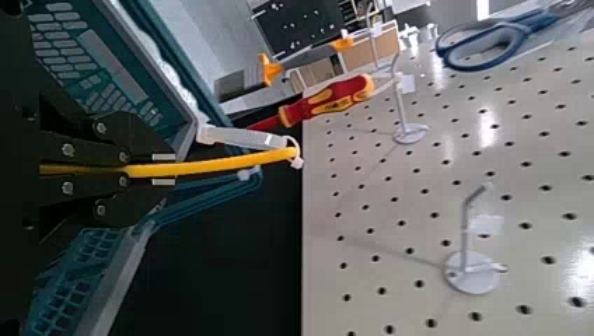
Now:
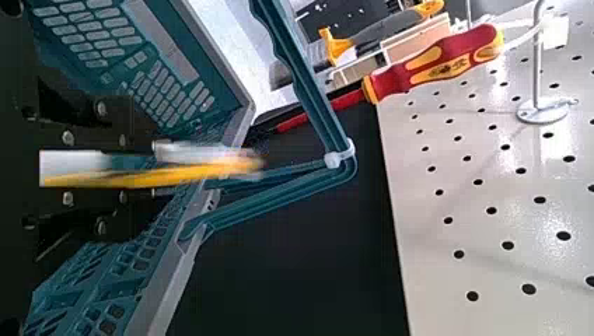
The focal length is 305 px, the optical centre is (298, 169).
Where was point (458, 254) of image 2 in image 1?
[340, 238]
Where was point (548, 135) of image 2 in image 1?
[409, 152]
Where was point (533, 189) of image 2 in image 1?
[392, 192]
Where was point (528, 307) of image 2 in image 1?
[373, 269]
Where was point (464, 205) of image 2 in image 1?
[349, 203]
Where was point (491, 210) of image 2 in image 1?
[364, 207]
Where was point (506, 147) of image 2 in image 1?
[383, 161]
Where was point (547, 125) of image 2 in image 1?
[409, 145]
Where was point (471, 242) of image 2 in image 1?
[349, 230]
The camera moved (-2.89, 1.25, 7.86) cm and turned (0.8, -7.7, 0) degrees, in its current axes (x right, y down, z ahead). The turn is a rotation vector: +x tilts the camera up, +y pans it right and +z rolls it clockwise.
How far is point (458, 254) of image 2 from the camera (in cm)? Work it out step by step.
Same point in image 1: (340, 238)
Lens distortion: small
Without the rotation = (340, 238) rotated by (-0.8, 7.7, 0) degrees = (383, 245)
Parallax in x = 383 − 458 = -75 px
Pixels from centre = 383 − 298 = 85 px
Depth = (focal length × move right − pixels from centre × move ahead) ÷ parallax = (305 × (-2.89) − 85 × 7.86) ÷ (-75) = (-881.45 − 668.1) ÷ (-75) = -1549.55 ÷ (-75) = 20.7 cm
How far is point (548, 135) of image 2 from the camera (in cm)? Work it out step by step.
Same point in image 1: (409, 152)
Lens distortion: small
Without the rotation = (409, 152) rotated by (-0.8, 7.7, 0) degrees = (458, 155)
Parallax in x = 458 − 548 = -90 px
Pixels from centre = 458 − 298 = 160 px
Depth = (focal length × move right − pixels from centre × move ahead) ÷ parallax = (305 × (-2.89) − 160 × 7.86) ÷ (-90) = (-881.45 − 1257.6) ÷ (-90) = -2139.05 ÷ (-90) = 23.8 cm
